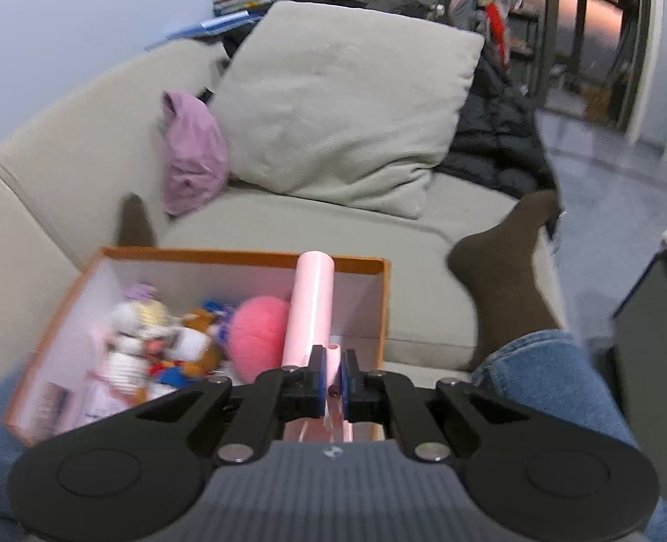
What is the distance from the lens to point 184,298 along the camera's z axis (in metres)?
0.322

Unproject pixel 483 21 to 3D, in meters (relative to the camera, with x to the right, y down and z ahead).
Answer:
(0.680, -1.143, 1.100)

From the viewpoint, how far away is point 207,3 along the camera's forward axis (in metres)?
0.813

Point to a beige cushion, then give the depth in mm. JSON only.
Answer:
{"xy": [341, 122], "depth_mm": 452}

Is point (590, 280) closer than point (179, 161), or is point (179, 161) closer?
point (179, 161)

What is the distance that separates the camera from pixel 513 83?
1.803 ft

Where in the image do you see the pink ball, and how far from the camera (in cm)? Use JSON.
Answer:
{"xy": [258, 333], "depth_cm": 26.2}

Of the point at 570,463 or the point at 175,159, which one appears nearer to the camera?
the point at 570,463

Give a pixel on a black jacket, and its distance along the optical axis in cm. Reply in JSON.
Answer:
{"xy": [498, 136], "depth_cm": 50.5}

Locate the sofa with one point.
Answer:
[41,225]

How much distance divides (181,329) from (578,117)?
2.878 metres

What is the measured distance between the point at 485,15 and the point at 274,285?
1.605m

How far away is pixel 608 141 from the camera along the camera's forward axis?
5.353 feet

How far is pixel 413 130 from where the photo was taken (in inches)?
17.48

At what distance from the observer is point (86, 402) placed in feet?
0.591

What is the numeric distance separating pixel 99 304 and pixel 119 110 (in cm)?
37.1

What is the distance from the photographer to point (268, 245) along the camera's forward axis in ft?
1.437

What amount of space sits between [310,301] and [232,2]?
3.972ft

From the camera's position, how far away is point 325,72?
1.533 feet

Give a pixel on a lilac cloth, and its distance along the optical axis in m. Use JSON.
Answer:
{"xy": [193, 154], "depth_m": 0.471}

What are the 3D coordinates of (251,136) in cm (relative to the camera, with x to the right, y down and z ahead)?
(-12.9, -21.2, 48.7)
